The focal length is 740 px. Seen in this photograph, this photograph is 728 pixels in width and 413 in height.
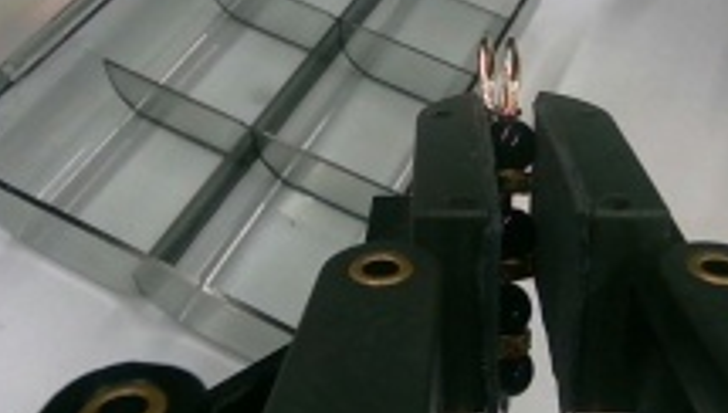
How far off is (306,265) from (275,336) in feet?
0.18

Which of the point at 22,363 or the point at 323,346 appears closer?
the point at 323,346

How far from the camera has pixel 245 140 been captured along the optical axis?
252 millimetres

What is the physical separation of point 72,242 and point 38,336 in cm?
3.8

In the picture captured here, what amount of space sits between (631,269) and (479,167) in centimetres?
2.3

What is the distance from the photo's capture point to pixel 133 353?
23.6 cm

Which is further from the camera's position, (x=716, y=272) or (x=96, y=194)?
(x=96, y=194)

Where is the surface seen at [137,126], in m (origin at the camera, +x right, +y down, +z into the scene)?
(-0.081, -0.029, 0.277)

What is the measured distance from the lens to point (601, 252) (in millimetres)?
80

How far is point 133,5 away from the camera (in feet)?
0.88

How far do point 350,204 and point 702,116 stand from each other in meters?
0.15

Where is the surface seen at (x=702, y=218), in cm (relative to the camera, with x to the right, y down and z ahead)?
(12.8, 0.5, 26.4)

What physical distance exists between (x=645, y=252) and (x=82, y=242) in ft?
0.57

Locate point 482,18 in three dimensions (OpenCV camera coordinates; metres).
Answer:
(0.051, -0.081, 0.312)

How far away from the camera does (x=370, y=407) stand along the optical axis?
59 mm

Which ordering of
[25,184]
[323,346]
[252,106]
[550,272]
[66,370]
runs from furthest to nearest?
[252,106]
[25,184]
[66,370]
[550,272]
[323,346]

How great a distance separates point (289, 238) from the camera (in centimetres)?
25.5

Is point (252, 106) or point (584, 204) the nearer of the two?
point (584, 204)

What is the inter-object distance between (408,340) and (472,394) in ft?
0.08

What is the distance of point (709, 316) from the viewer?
0.214 feet

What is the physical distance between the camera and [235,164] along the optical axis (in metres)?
0.26

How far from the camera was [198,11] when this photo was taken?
301 mm

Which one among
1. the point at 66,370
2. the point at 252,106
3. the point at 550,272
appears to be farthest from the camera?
the point at 252,106
